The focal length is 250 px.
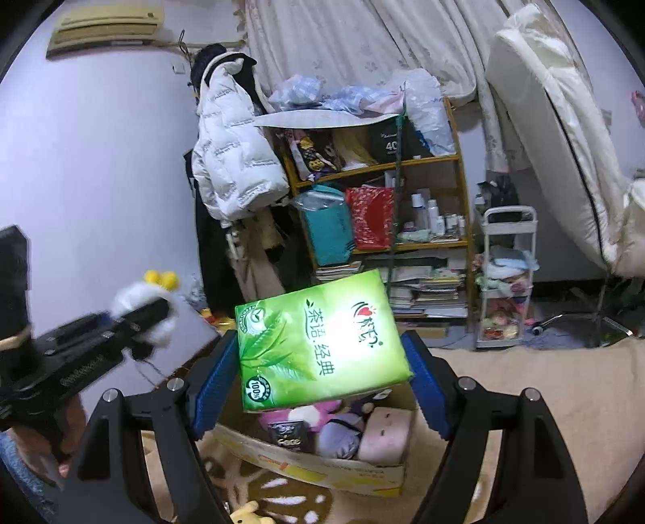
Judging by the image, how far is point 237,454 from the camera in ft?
0.828

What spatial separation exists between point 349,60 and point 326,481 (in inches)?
57.99

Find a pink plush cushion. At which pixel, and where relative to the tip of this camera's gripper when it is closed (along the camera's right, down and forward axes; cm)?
(385, 437), offset (7.0, 15.1, 9.1)

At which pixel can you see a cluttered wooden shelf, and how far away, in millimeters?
[423,161], 780 millimeters

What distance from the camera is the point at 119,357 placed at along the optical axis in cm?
10.1

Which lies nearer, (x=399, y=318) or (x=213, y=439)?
(x=213, y=439)

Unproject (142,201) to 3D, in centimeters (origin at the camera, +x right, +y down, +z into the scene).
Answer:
(-87.1, -32.1, 95.0)

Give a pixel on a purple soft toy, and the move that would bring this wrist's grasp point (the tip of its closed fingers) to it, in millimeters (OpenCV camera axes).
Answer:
(337,437), offset (17, 154, 102)

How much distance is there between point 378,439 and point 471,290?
2.870 ft

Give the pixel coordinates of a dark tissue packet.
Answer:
[288,433]

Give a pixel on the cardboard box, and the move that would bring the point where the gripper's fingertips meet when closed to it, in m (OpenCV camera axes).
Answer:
(323, 470), offset (0.001, 0.156, 0.049)

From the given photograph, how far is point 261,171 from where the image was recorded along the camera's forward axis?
2.493 ft

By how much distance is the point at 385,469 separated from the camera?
148 mm

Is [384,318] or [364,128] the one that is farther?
[364,128]

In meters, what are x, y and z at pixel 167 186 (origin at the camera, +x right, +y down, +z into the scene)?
(-0.790, -0.420, 1.053)

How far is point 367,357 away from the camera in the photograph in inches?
3.66

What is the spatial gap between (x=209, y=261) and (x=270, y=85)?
3.108 feet

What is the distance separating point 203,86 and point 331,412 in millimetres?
1278

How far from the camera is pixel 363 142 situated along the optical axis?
87.9 cm

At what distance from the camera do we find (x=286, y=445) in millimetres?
247

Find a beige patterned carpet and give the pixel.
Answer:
(578, 403)

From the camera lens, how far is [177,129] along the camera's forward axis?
1059 mm

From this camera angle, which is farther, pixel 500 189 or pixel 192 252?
pixel 192 252
